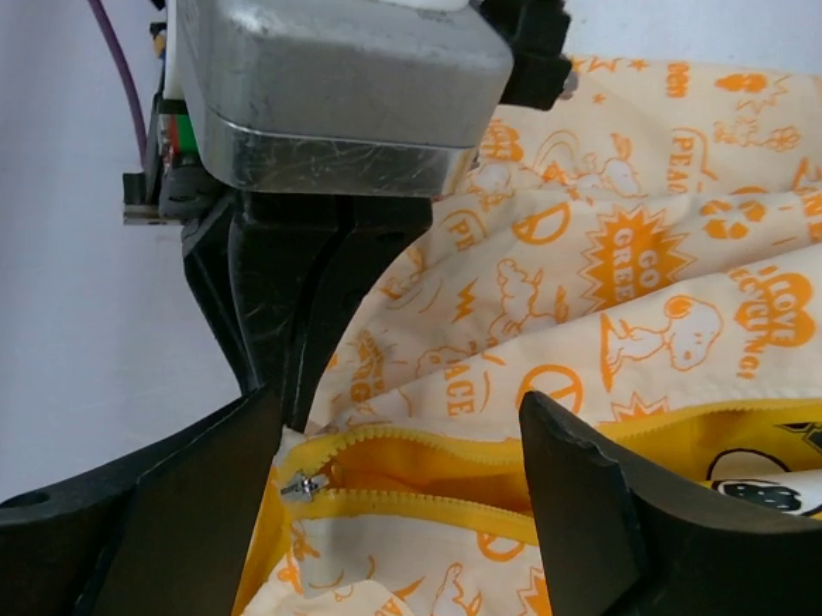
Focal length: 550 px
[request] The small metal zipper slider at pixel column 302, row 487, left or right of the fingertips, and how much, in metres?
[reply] 0.034 to the left
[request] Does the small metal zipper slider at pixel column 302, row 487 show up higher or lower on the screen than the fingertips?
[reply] lower
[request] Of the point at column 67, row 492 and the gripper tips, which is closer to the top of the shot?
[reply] the gripper tips
